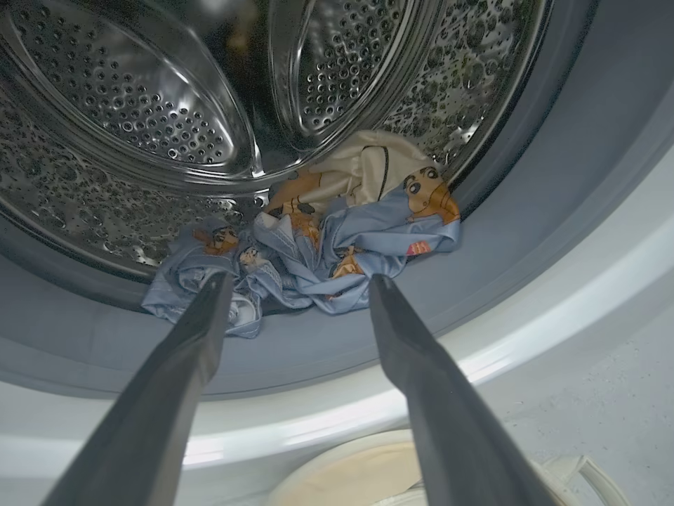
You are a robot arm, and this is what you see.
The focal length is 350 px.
Q1. Report the depth difference of the surface at column 289, row 331 with respect to the surface at column 577, row 266. Measure in cm. Number only.
A1. 5.3

Q2. Report the depth difference of the surface at column 359, row 340 with respect to the grey seal at column 496, row 281. Measure in cm. Number only.
A2. 4.2

Q3. Report the depth difference of the surface at column 338, row 403 with respect to the surface at column 523, row 298. Measure in cm. Number only.
A3. 6.2

Q4. I'd like the distance from the camera to the surface at column 86, row 280. Measure in cm. Number only.
A4. 21.4

